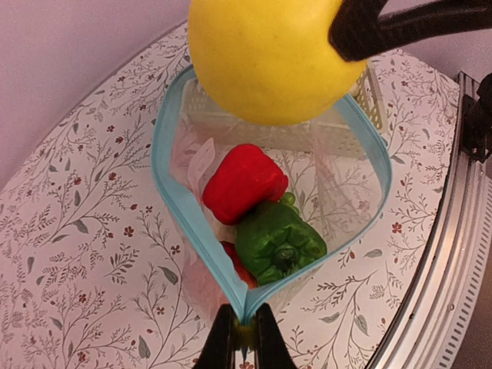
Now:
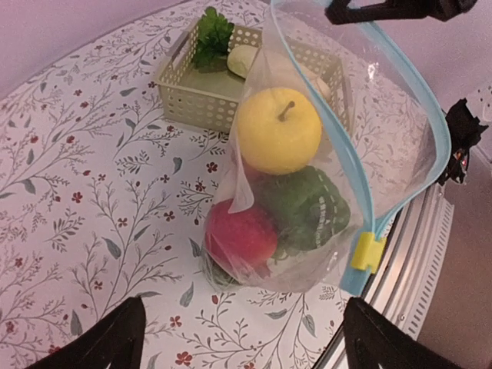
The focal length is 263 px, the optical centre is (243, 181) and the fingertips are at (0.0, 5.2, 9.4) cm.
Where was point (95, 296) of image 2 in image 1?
[159, 320]
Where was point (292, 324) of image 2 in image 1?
[345, 325]
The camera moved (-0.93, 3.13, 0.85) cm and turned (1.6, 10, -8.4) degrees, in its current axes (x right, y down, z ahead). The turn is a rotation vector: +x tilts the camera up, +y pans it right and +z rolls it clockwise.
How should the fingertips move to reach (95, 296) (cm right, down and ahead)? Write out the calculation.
Same point in image 1: (159, 320)
Lens distortion: large, but it mostly cancels out here
Corrected for the turn = (159, 320) rotated by (-1.6, -10, 8.4) degrees = (80, 323)
Disparity in y = 323 − 296 = 27 px
Pixels from centre = 323 − 181 = 142 px
Depth = (focal length × move down − pixels from centre × move ahead) / disparity = (263 × 3.13 − 142 × 0.85) / 27 = (823.19 − 120.7) / 27 = 702.49 / 27 = 26.0 cm
Right of the camera ≈ -17.7 cm
Down from the camera ≈ 13.8 cm
From the fingertips = (right, down, depth) − fingertips = (-17.7, 13.8, 26.0) − (0.0, 5.2, 9.4) = (-17.7, 8.6, 16.6) cm
If I closed now, would that point be between the fingertips? no
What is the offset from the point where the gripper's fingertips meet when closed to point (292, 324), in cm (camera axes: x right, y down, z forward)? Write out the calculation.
Same point in image 1: (345, 325)
Lens distortion: too large to triangulate
Depth ≈ 28.8 cm
Right of the camera ≈ 6.0 cm
Down from the camera ≈ 17.7 cm
From the fingertips = (right, down, depth) − fingertips = (6.0, 17.7, 28.8) − (0.0, 5.2, 9.4) = (6.0, 12.5, 19.4) cm
If I closed now, would that point be between the fingertips? no
